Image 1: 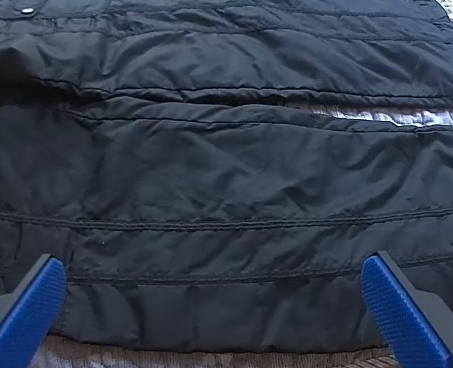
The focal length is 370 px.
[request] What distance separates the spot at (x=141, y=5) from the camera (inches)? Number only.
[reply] 16.7
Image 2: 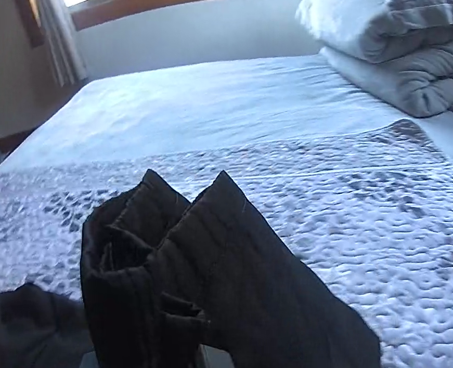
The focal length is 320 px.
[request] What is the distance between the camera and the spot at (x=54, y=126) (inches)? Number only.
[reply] 44.3
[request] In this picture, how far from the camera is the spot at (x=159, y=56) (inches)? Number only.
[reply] 81.8
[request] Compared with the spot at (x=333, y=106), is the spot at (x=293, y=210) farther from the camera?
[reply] Nope.
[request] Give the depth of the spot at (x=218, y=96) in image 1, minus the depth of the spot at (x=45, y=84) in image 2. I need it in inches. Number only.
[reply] -71.6
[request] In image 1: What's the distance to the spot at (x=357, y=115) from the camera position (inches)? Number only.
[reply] 14.1
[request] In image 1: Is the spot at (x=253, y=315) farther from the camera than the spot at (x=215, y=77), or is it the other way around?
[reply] spot at (x=215, y=77)
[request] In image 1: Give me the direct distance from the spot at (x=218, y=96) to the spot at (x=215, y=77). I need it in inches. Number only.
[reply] 1.0
